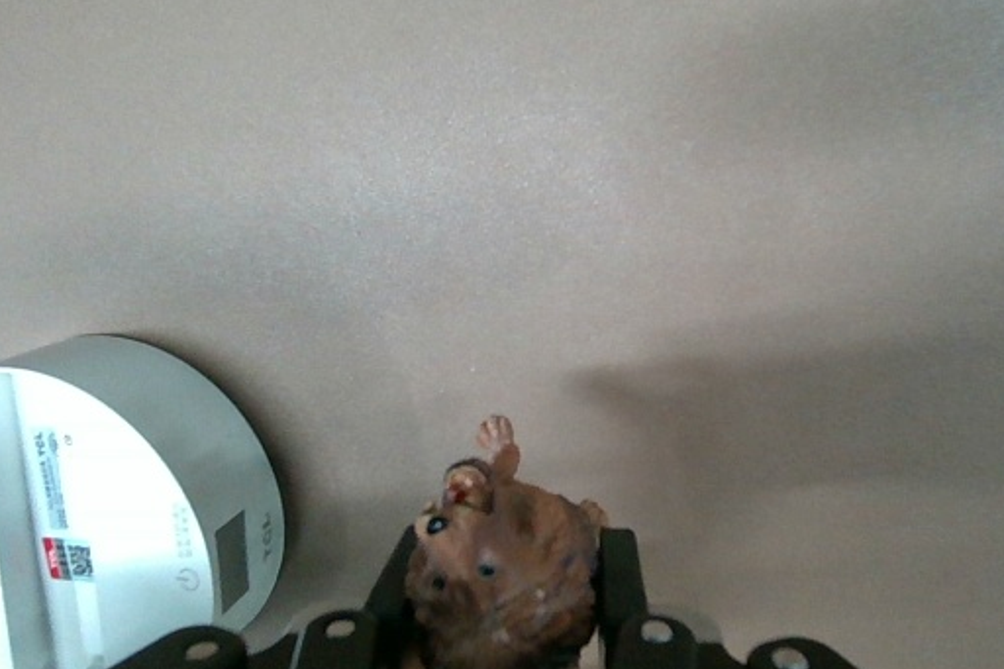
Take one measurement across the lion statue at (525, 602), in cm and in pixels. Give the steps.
True span ≈ 3.1 cm
Edge pixels: (405, 588), (592, 610)
Span in pixels = √((592 - 405)² + (610 - 588)²) = 188 px
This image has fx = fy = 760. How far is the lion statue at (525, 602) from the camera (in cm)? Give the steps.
Distance = focal length · true span / span in pixels = 760 · 3.1 / 188 = 12.5 cm
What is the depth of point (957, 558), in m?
0.205
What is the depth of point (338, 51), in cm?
20.9
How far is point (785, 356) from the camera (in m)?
0.202
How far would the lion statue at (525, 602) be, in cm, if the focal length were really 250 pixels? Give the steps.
Distance = focal length · true span / span in pixels = 250 · 3.1 / 188 = 4.1 cm
